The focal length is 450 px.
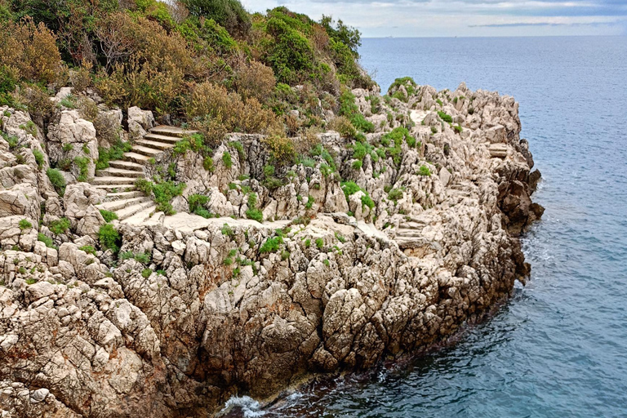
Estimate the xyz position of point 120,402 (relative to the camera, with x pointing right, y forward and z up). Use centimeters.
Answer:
(-719, 1673, -722)

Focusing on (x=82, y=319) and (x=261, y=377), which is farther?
(x=261, y=377)

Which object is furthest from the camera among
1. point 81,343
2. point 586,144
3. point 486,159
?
point 586,144

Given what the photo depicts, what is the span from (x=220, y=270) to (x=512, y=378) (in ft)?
49.9

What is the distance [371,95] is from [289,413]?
27.1m

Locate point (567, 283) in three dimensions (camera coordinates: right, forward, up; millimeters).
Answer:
(17005, 30062, -4995)

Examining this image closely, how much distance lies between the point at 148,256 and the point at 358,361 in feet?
36.0

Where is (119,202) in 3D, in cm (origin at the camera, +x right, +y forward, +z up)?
(-869, 2016, 31)

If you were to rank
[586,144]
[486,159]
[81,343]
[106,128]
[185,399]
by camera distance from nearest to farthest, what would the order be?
[81,343], [185,399], [106,128], [486,159], [586,144]

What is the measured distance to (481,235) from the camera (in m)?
27.6

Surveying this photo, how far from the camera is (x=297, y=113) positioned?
96.8 ft

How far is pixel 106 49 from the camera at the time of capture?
28516mm

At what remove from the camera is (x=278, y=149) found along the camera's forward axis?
2478cm

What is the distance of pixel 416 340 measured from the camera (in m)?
23.2

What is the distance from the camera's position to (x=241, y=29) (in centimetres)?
3750

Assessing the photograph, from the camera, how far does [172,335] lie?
1867 centimetres

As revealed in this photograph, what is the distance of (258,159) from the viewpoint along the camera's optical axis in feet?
81.6

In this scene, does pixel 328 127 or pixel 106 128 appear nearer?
pixel 106 128

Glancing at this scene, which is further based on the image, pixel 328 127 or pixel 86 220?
pixel 328 127

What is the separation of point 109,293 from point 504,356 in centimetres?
1942

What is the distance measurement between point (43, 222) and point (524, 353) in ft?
78.1

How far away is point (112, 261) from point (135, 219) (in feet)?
7.83

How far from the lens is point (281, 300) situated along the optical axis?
815 inches
